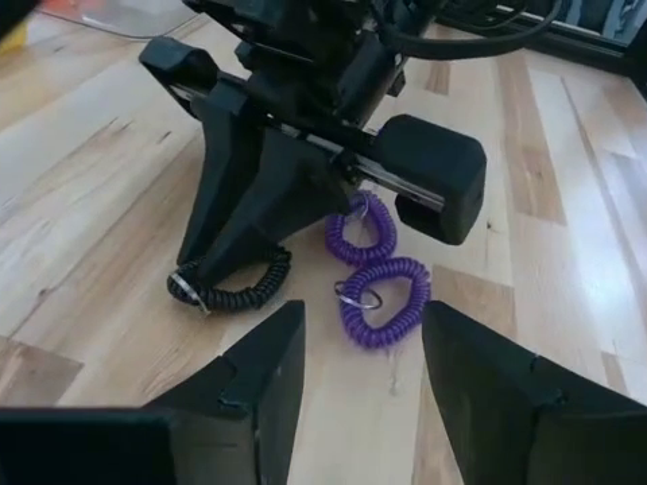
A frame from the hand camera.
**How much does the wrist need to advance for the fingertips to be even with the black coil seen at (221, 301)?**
7.6 centimeters.

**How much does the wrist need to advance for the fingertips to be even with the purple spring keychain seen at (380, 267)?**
10.7 centimeters.

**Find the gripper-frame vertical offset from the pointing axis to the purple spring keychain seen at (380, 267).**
2.9 centimeters down.

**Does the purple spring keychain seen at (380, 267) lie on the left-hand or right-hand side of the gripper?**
Right.

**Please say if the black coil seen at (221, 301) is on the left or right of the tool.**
Left.

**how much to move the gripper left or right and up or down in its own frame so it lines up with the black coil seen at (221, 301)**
5.7 centimeters left and 3.2 centimeters down.

